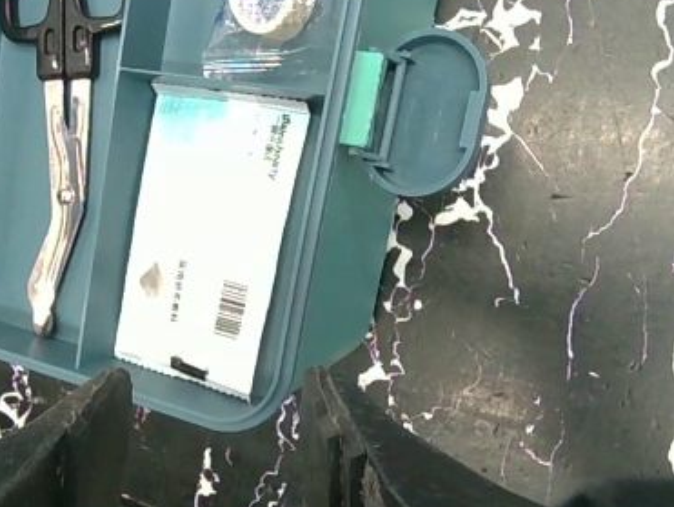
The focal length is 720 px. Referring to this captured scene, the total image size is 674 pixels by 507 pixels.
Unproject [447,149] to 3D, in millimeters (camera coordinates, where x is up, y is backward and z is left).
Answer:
(31, -223, -33)

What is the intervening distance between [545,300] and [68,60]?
0.715 ft

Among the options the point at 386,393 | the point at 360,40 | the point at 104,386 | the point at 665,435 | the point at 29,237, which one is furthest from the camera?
the point at 386,393

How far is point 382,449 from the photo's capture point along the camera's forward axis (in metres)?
0.095

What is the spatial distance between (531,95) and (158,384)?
19.8 cm

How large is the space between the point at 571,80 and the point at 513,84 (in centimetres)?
2.3

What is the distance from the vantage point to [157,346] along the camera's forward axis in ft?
0.815

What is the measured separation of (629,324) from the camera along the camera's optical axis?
0.310m

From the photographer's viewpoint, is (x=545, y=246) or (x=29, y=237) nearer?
(x=29, y=237)

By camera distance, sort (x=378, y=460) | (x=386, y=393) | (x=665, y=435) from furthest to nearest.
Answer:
(x=386, y=393) > (x=665, y=435) > (x=378, y=460)

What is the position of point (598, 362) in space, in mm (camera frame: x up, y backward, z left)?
(-47, -314, -110)

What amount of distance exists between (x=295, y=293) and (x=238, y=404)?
0.044 metres

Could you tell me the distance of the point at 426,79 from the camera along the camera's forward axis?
224 millimetres

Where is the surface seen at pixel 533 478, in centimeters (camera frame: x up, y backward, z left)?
(-10.0, -32.2, -8.6)

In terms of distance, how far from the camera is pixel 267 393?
0.223 metres

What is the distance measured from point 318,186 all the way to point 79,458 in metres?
0.130

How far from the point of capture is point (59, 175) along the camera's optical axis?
0.848 ft

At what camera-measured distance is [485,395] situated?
0.326 m

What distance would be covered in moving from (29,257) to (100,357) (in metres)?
0.053

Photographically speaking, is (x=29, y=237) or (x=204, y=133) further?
(x=29, y=237)

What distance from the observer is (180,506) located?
371mm

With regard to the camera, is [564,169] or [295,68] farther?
[564,169]

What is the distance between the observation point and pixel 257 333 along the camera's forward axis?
9.27 inches
